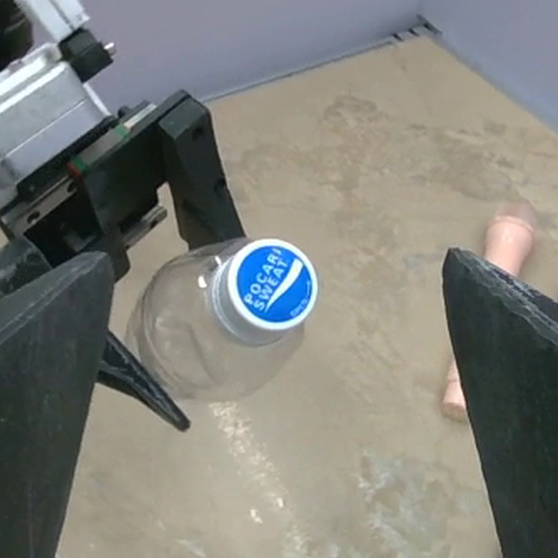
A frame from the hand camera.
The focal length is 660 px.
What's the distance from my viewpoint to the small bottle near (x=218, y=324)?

It's 21.9 cm away.

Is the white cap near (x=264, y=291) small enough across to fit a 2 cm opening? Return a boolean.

false

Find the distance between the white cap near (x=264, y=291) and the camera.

Roughly 20.2 cm from the viewpoint.

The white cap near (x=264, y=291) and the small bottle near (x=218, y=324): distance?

Around 2.7 cm.

